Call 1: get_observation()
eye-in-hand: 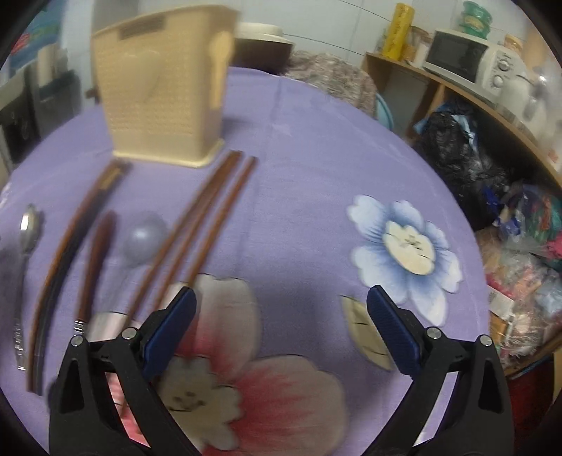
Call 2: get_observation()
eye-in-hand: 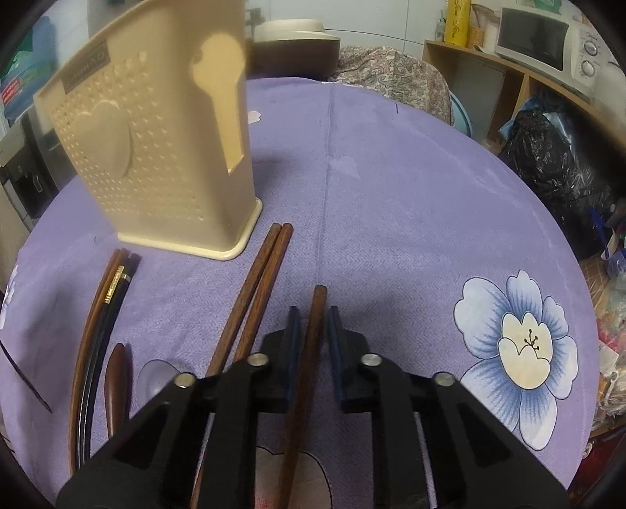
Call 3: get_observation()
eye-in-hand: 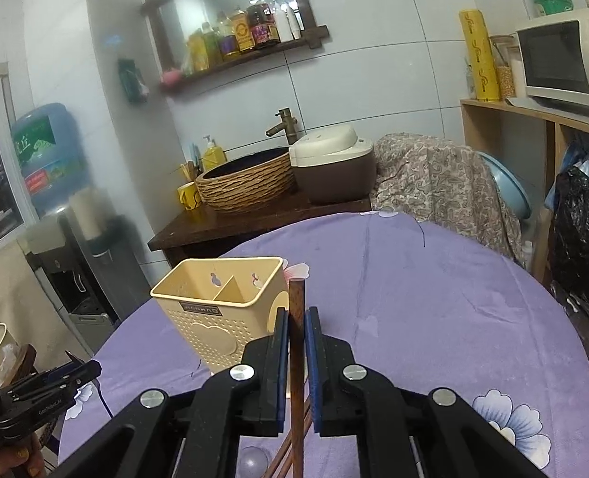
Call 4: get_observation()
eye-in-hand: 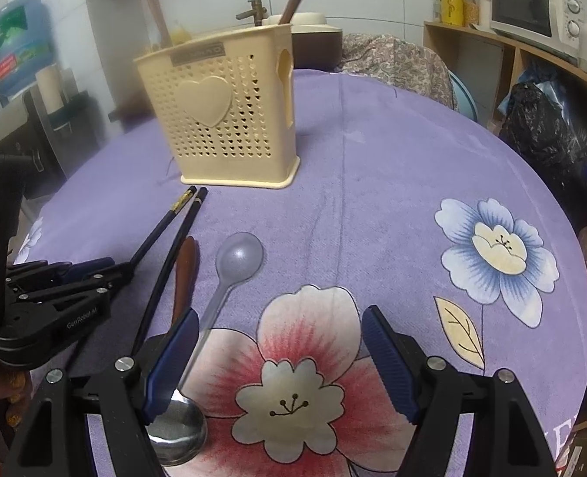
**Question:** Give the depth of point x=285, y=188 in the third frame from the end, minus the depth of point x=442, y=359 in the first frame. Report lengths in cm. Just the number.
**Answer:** 15.0

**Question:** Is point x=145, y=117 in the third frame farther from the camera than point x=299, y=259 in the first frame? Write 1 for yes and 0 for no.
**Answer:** 1

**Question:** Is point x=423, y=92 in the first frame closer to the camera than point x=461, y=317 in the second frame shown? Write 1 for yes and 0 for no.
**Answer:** 0

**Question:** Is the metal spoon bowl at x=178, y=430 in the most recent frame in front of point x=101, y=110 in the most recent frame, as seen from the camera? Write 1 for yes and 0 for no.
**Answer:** 1

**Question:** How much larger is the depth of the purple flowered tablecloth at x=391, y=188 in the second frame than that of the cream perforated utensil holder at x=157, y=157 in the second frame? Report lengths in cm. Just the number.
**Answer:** 10.7

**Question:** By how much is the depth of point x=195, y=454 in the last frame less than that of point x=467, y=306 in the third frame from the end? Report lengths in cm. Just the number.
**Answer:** 2.7

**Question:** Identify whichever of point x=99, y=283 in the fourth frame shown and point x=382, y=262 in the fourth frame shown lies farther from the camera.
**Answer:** point x=382, y=262 in the fourth frame shown

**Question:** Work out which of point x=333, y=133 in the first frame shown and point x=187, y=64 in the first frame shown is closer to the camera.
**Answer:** point x=187, y=64 in the first frame shown

